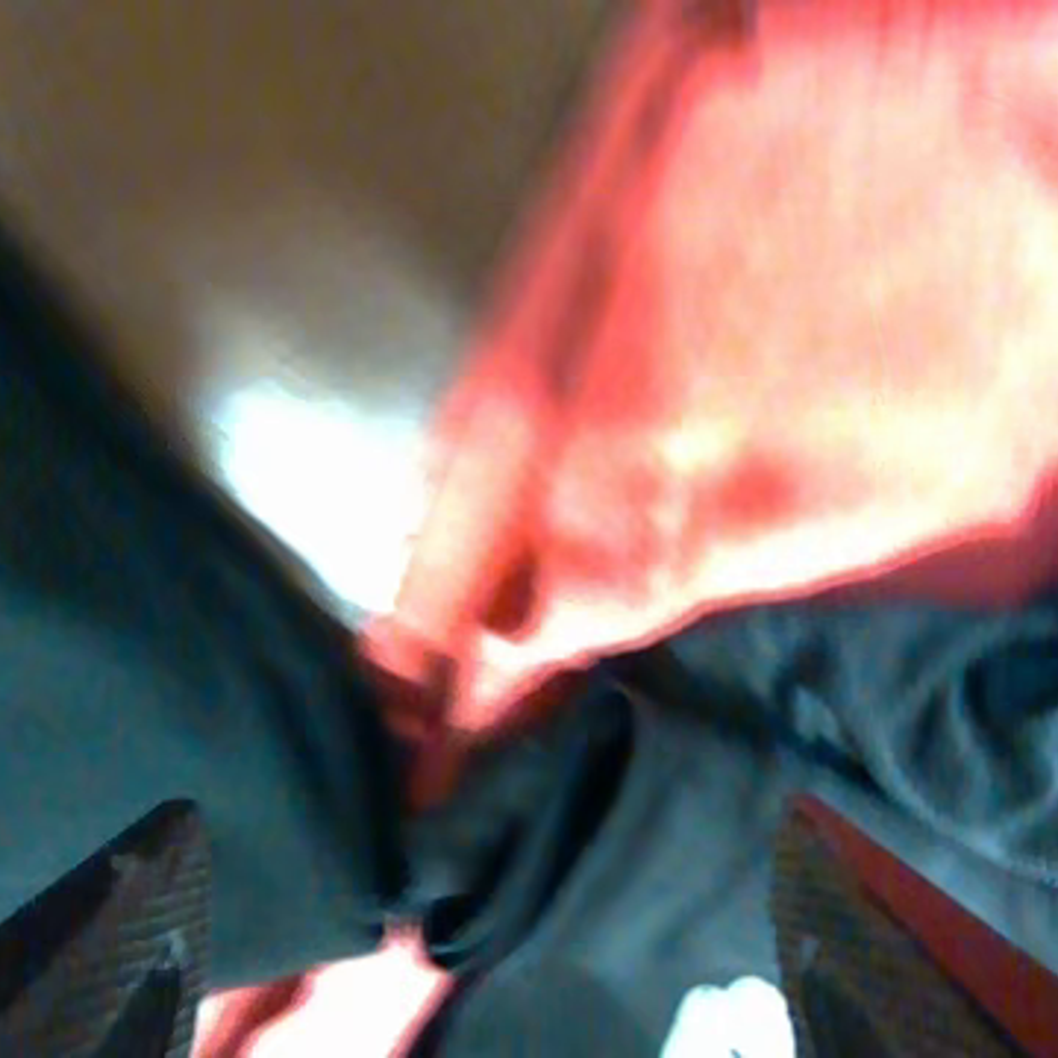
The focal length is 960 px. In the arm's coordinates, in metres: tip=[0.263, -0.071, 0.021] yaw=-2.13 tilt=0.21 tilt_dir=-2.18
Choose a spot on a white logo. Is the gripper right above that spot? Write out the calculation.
White logo: pixel (724, 1009)
Spot straight below the gripper: (434, 690)
Gap right in the image ≈ 0.048 m
Gap up in the image ≈ -0.074 m
Image right, in the arm's axes = (cos(yaw), sin(yaw)) = (cos(-2.13), sin(-2.13)) = (-0.531, -0.848)
Image up, in the arm's axes = (-sin(yaw), cos(yaw)) = (0.848, -0.531)
Move = gap right × image right + gap up × image up = 0.048 × (-0.531, -0.848) + (-0.074) × (0.848, -0.531) = (-0.088, -0.001) m
Goal = tip + move = (0.263, -0.071) + (-0.088, -0.001) = (0.175, -0.072) m
Distance to move = √((-0.088)² + (-0.001)²) = 0.088 m
Lined up (within 0.02 m)? 0.088 ≥ 0.02, so no
